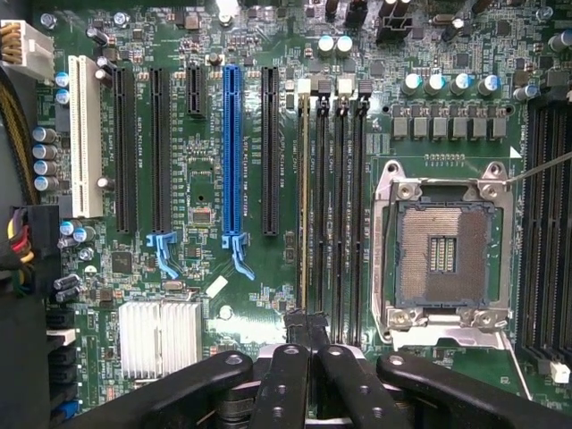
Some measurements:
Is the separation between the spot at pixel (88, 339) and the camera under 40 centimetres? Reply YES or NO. YES
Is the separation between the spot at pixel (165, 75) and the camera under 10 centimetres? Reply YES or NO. NO
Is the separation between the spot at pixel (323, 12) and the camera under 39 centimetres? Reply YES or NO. YES
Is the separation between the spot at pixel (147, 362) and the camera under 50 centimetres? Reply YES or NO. YES
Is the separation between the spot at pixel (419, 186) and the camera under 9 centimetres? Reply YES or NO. NO
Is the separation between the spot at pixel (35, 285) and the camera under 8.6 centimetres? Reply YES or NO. NO
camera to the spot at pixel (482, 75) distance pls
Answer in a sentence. I'd say 19.0 centimetres.
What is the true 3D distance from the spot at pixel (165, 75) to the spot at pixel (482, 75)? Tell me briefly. approx 17.4 centimetres
